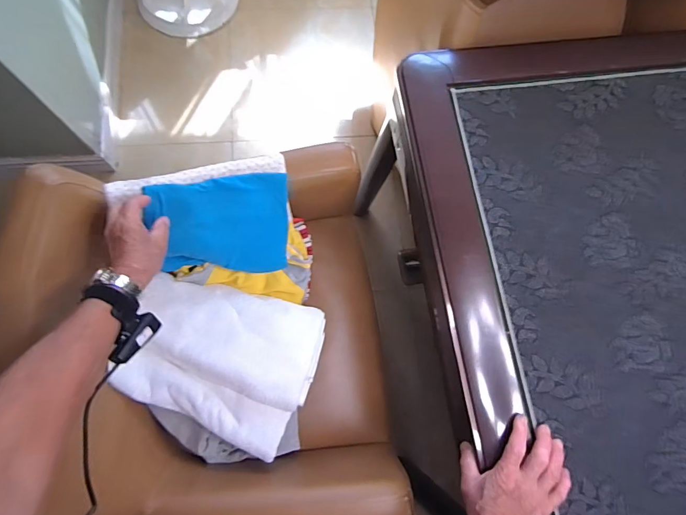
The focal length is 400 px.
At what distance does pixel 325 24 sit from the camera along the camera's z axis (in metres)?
1.608

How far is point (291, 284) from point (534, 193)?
19.32 inches

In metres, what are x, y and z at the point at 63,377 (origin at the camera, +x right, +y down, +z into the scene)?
(-0.267, 0.114, 0.366)

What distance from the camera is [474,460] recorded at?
1.958 ft

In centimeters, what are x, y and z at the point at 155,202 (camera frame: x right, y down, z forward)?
(-31.1, -9.1, 63.5)

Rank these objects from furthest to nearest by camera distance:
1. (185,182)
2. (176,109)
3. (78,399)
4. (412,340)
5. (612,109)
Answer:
(176,109)
(412,340)
(612,109)
(185,182)
(78,399)

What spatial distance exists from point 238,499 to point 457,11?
3.327 feet

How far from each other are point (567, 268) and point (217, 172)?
24.17 inches

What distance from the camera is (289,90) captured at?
1.679m

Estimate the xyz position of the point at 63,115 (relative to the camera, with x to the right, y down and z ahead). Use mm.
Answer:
(-856, -434, 1158)

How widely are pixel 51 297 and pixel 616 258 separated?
890 mm

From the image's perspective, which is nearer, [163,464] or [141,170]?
[163,464]

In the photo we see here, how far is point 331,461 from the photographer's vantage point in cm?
78.3

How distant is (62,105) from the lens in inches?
45.75

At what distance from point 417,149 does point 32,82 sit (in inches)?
43.63

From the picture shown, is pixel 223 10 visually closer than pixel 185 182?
No

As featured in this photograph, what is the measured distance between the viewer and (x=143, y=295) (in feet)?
2.440

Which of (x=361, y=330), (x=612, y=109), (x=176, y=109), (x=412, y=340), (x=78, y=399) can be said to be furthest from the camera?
(x=176, y=109)

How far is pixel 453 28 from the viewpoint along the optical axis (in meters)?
0.825

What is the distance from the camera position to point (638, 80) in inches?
29.91

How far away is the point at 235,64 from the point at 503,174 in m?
1.314

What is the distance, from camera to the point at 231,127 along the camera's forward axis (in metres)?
1.502

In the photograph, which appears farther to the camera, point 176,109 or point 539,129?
point 176,109
